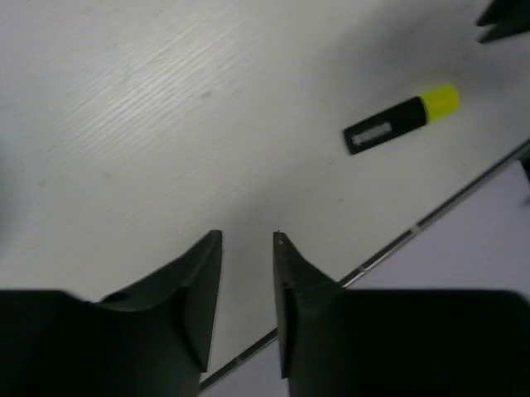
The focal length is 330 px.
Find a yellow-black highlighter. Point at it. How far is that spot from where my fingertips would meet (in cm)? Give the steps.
Where the fingertips would meet: at (246, 238), depth ≈ 14.9 cm
Yellow-black highlighter: at (433, 105), depth ≈ 27.8 cm
Forward = object depth - fingertip depth = 27.8 - 14.9 = 12.9 cm
Right of the fingertips ≈ 15.6 cm
Down from the fingertips ≈ -10.0 cm
Straight-line distance = √(forward² + right² + down²) = √(12.9² + 15.6² + (-10.0)²) = 22.6 cm
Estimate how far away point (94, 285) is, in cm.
27.3
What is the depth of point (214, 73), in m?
0.258
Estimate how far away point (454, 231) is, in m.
0.321
